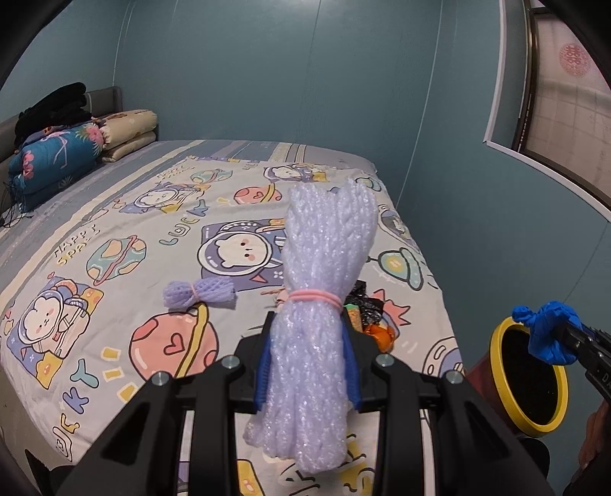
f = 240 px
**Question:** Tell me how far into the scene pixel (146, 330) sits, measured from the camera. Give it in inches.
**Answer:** Estimated at 12.1 in.

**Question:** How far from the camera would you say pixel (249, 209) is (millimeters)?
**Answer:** About 658 mm.

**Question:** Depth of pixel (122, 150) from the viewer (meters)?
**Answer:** Pixel (122, 150) sits about 1.092 m away.

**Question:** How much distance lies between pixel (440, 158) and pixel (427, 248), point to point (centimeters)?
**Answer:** 53.2 cm

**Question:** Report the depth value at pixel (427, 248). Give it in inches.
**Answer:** Roughly 46.9 in.

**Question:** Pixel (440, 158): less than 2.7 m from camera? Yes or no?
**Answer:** Yes.

